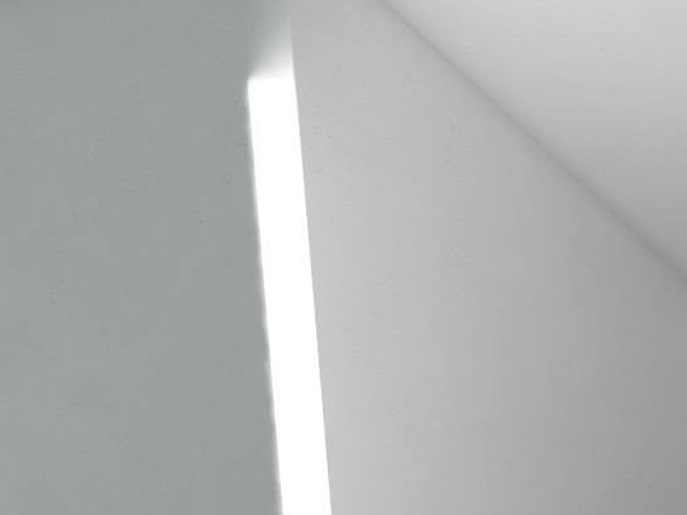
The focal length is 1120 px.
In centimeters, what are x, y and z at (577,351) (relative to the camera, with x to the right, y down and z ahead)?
(81, 33, 383)

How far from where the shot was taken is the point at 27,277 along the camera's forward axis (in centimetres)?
355

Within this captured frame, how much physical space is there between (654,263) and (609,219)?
1.35 ft

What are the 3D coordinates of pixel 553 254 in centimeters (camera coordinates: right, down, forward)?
(71, -1, 375)

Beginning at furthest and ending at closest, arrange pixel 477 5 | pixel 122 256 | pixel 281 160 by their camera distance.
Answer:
pixel 122 256 → pixel 477 5 → pixel 281 160

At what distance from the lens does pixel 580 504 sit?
376 centimetres

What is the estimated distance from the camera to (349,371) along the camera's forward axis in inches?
114

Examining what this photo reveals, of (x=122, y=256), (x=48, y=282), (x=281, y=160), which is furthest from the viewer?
(x=48, y=282)

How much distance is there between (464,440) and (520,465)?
12.7 inches

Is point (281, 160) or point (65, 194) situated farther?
point (65, 194)

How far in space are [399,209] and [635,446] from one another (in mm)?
1622

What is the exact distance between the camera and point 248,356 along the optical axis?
2.96 meters

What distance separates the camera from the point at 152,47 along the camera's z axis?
315cm

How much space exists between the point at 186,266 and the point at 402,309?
23.5 inches

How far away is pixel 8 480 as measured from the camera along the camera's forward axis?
12.0 ft

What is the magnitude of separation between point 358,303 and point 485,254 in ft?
2.09

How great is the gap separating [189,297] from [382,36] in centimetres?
89

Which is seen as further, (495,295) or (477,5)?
(495,295)

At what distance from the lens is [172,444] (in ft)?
10.4

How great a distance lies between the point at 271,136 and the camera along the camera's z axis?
288 centimetres

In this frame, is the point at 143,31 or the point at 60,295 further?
the point at 60,295

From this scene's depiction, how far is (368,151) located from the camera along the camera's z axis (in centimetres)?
303

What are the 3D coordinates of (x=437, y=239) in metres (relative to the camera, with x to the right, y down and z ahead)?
(0.27, -0.05, 3.24)
